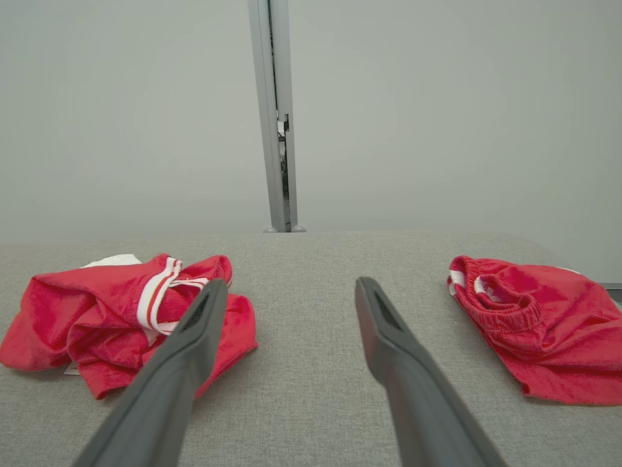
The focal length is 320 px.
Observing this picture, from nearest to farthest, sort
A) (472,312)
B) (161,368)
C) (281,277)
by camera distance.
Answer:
1. (161,368)
2. (472,312)
3. (281,277)

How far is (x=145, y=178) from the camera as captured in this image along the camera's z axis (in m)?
0.76

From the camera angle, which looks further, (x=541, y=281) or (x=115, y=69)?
(x=115, y=69)

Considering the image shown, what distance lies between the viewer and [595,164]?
2.412 feet

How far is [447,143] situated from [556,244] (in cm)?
40.1

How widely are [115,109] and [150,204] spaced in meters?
0.22

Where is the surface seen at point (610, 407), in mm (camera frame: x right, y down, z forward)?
(222, 128, 232)

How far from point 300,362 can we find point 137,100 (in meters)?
0.68

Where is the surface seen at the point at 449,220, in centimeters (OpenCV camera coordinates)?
(33.5, -2.9, 80.8)

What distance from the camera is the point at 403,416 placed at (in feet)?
0.22

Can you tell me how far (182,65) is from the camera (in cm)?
65.3

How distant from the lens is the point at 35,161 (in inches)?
28.89

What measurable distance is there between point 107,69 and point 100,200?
308 millimetres

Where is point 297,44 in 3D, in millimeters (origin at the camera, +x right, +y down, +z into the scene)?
(-29, -365, 645)

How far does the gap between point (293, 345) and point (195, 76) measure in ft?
2.00

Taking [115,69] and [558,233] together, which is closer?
[115,69]

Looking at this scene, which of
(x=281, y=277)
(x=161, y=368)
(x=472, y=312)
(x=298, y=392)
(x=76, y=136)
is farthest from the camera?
(x=76, y=136)

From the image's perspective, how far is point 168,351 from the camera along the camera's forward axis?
71 mm

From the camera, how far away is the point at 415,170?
0.75 meters

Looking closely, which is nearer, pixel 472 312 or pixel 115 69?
pixel 472 312

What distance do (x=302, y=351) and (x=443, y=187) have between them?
620mm

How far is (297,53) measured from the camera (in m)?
0.65

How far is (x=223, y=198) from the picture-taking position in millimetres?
781
